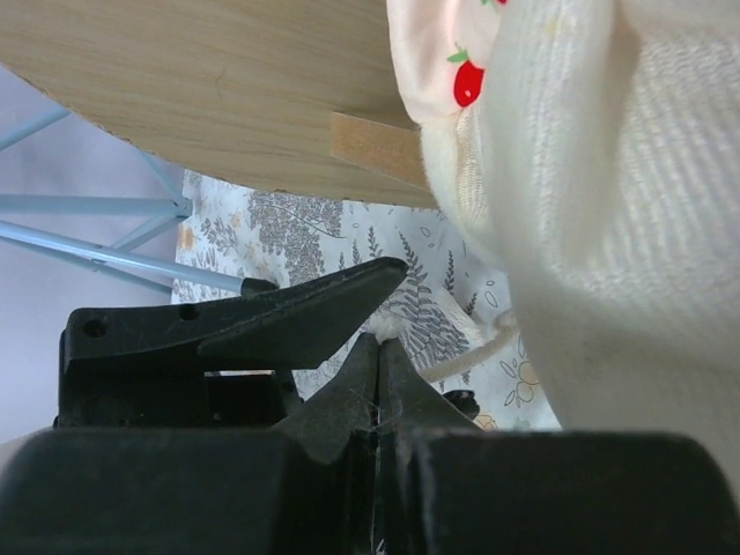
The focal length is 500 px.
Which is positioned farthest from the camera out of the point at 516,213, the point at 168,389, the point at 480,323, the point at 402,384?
the point at 480,323

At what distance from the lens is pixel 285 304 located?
17.8cm

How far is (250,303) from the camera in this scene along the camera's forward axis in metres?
0.182

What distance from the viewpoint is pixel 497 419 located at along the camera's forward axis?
0.250 meters

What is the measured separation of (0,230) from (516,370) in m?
0.455

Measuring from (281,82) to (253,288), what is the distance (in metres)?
0.311

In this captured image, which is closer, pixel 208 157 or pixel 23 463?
pixel 23 463

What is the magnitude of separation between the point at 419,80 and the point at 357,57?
52 mm

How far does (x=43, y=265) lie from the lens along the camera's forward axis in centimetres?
60.8

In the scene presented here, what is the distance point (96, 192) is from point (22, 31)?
557mm

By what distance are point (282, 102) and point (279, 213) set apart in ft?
0.981

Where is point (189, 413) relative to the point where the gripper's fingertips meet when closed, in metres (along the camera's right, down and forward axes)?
(-0.069, 0.030, 0.034)

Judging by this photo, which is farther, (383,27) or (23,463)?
(383,27)

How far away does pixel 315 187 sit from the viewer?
0.149 m

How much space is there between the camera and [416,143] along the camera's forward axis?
116 millimetres

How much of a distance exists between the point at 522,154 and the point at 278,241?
38.9 centimetres

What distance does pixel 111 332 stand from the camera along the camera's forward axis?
176 mm

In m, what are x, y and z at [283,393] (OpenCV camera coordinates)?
(-0.038, 0.052, 0.225)

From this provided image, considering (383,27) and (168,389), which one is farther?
(168,389)

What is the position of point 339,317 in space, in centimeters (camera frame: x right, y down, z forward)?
(-1.1, 1.5, 19.0)

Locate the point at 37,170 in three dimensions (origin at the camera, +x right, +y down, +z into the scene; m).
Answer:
(-0.363, -0.117, 0.553)

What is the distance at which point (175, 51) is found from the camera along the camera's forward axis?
0.115m

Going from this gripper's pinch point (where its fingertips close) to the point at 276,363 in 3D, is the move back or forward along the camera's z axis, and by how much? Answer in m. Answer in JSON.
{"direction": "forward", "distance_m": 0.053}

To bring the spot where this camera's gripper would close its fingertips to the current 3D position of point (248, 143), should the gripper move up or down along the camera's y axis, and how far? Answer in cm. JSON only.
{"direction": "up", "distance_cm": 5.5}

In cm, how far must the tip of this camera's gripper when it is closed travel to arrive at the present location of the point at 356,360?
3.3

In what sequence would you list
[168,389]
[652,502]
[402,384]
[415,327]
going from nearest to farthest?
[652,502] → [402,384] → [168,389] → [415,327]

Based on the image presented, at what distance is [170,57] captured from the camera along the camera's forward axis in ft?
0.377
